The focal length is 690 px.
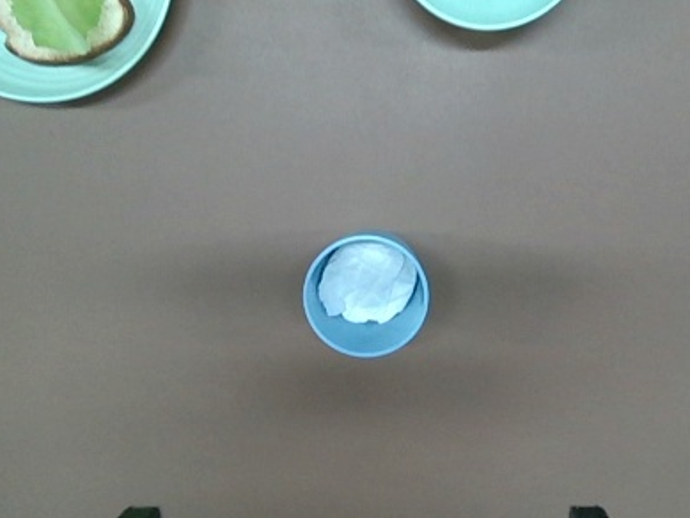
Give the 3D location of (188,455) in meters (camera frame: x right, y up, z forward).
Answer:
(-0.127, -0.161, 0.578)

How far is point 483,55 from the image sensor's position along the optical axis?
0.50 m

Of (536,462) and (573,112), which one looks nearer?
(573,112)

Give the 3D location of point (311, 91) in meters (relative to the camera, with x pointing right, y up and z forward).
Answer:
(-0.024, 0.124, 0.515)

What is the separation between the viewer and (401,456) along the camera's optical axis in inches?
22.23

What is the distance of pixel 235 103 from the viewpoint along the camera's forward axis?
0.52 metres

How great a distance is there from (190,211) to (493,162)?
23.5cm

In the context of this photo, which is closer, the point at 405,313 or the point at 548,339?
the point at 405,313

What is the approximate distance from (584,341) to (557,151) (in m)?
0.15

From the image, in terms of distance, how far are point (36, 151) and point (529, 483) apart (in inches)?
18.50

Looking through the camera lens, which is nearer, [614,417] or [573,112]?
[573,112]

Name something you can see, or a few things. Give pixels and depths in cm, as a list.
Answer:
- grey cup (364, 298): 49.8 cm

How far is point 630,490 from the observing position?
0.56m

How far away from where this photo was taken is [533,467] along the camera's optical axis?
21.96 inches

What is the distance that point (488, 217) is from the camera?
522 millimetres

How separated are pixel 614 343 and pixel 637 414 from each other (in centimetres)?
6.5

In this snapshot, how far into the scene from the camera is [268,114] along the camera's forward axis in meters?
0.52

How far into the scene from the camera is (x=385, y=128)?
0.52 metres
